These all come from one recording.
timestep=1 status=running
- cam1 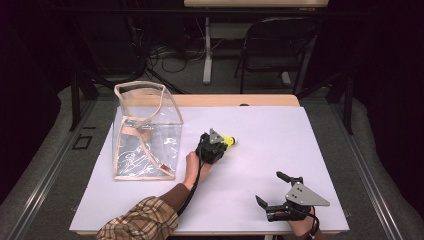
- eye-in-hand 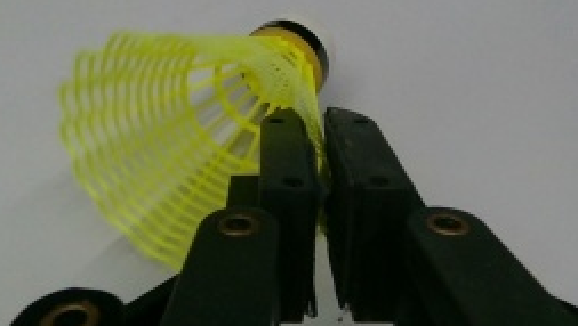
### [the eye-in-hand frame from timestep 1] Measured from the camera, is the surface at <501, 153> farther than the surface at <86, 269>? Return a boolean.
True

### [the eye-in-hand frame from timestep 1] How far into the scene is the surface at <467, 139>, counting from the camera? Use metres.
0.150 m.

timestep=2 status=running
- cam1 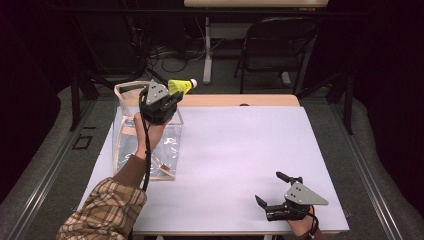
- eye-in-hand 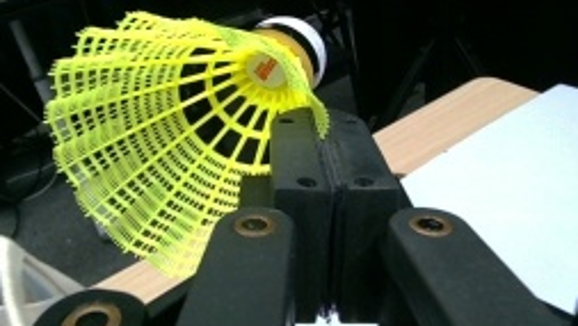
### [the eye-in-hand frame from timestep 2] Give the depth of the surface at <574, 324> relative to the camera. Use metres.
0.061 m.

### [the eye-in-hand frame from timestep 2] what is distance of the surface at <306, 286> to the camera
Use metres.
0.088 m.

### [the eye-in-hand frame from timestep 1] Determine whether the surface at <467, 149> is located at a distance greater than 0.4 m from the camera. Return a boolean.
False

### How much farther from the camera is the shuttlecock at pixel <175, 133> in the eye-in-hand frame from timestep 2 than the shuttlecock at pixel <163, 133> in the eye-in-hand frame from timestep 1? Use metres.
0.030 m.

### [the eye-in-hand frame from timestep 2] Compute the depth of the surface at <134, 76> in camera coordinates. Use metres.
0.152 m.

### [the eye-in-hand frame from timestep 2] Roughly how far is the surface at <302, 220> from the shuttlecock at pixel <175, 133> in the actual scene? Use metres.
0.089 m.

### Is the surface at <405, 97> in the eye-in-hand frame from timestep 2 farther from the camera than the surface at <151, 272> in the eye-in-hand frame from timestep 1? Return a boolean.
True

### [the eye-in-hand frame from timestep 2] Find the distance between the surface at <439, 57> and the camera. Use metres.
1.501 m.

